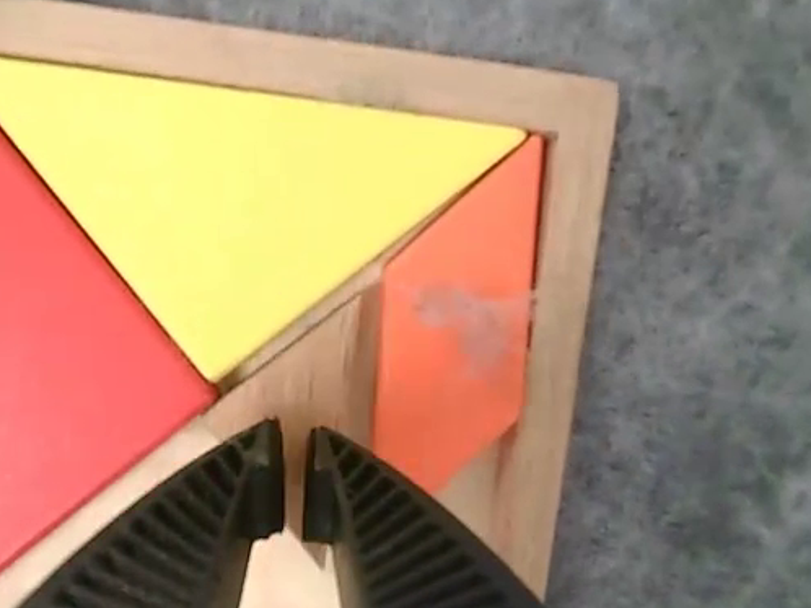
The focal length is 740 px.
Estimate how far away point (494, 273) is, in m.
0.128
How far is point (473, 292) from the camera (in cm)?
12.8
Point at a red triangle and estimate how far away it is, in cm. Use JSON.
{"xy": [18, 359], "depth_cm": 12.5}
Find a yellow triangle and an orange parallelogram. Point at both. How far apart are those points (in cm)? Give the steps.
Yellow triangle: at (230, 198), depth ≈ 12.6 cm
Orange parallelogram: at (458, 344), depth ≈ 12.9 cm
Difference in the image plane ≈ 4.7 cm
Depth difference = 12.9 − 12.6 = 0.3 cm
Straight-line distance = √(difference in the image plane² + depth difference²) = √(4.7² + 0.3²) = 4.7 cm
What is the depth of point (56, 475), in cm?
12.7
